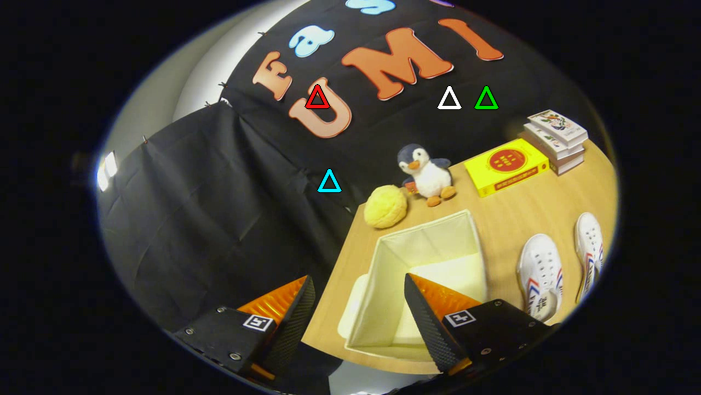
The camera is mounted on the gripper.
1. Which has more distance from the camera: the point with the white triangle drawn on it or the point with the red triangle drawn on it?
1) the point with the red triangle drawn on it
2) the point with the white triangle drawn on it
1) the point with the red triangle drawn on it
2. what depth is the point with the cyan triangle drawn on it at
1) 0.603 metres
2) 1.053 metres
2) 1.053 metres
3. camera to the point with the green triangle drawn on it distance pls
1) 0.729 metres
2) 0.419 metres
2) 0.419 metres
